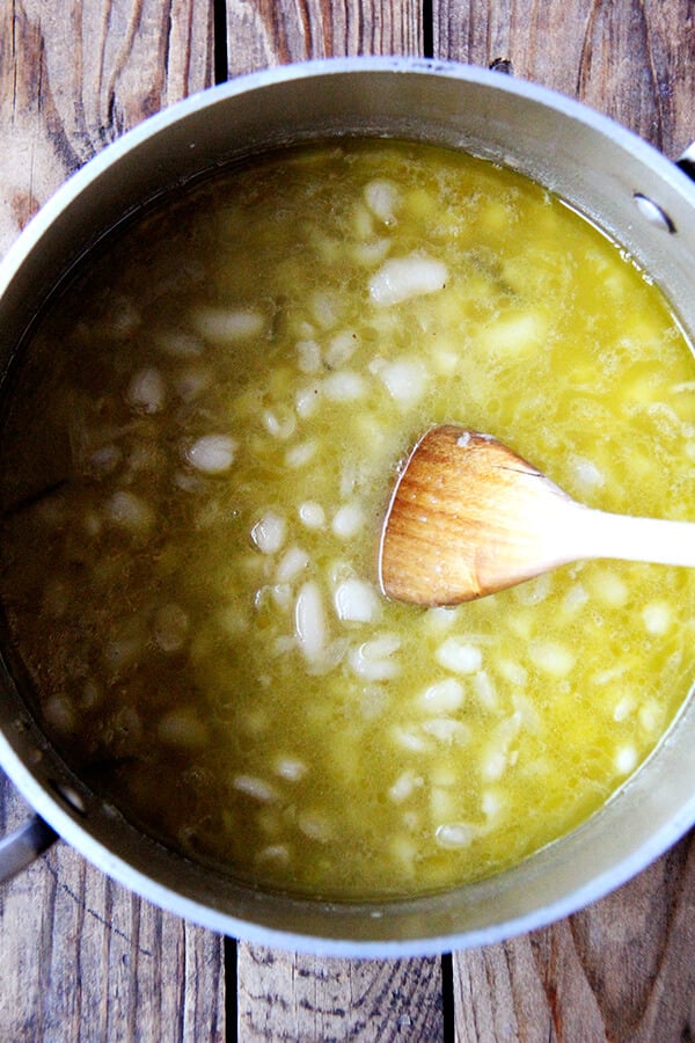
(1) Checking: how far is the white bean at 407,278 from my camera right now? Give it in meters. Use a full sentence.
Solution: Seen from the camera, the white bean at 407,278 lies at a depth of 0.463 m.
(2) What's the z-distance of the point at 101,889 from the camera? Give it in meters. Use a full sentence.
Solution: Relative to the camera, the point at 101,889 sits at a depth of 0.478 m.
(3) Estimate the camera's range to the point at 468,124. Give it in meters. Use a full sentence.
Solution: The depth at the point at 468,124 is 0.458 m.
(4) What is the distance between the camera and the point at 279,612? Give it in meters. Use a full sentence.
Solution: The distance from the camera to the point at 279,612 is 0.463 m.
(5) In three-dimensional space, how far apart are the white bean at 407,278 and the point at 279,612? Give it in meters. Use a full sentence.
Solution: The distance separating the white bean at 407,278 and the point at 279,612 is roughly 0.094 m.
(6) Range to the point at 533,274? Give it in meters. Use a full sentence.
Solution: The point at 533,274 lies at roughly 0.468 m from the camera.
